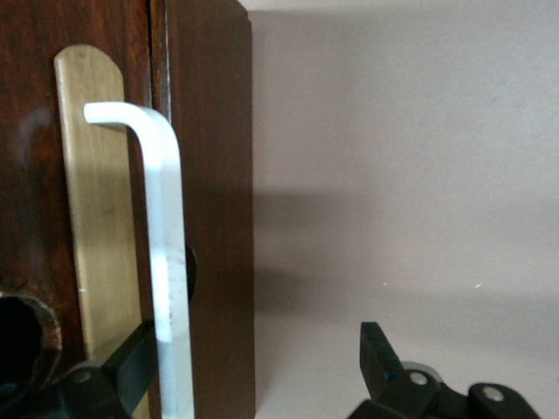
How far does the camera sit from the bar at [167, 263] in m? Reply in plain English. The image puts the bar at [167, 263] at a depth of 0.120 metres.
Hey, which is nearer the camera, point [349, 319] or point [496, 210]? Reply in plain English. Checking point [349, 319] against point [496, 210], the one with less depth is point [496, 210].
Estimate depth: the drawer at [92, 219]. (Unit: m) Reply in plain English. From the viewpoint of this photo, the drawer at [92, 219] is 0.125 metres away.
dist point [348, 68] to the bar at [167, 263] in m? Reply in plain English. The straight-line distance between point [348, 68] and the bar at [167, 263] is 0.190 metres.
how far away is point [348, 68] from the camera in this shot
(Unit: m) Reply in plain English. Seen from the camera, point [348, 68] lies at a depth of 0.238 metres.
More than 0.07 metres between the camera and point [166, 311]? yes
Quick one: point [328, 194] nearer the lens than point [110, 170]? no
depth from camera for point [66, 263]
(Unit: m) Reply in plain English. Along the camera's viewing axis, point [66, 263] is 0.119 metres out.
